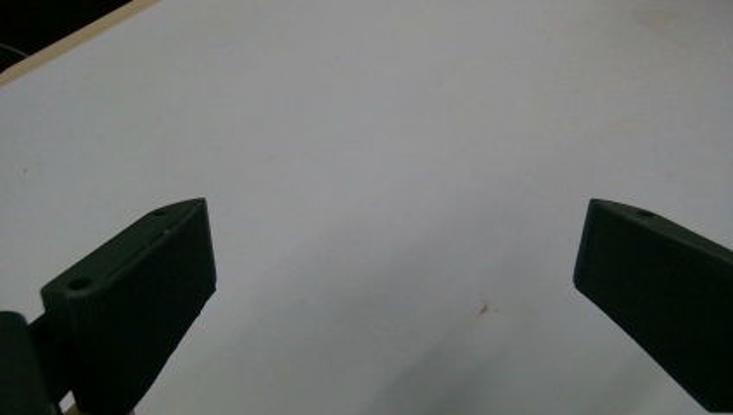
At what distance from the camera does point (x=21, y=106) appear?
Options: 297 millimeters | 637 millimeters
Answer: 297 millimeters
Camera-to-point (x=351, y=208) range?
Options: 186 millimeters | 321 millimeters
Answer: 186 millimeters
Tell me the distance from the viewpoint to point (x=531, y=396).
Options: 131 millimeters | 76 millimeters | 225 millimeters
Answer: 131 millimeters
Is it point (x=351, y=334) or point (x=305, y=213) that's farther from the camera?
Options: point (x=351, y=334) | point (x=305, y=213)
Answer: point (x=305, y=213)
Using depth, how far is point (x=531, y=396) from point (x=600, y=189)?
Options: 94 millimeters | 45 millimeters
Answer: 94 millimeters
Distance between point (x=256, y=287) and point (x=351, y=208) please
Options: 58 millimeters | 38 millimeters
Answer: 58 millimeters
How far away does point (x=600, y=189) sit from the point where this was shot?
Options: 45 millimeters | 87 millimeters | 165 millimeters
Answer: 165 millimeters
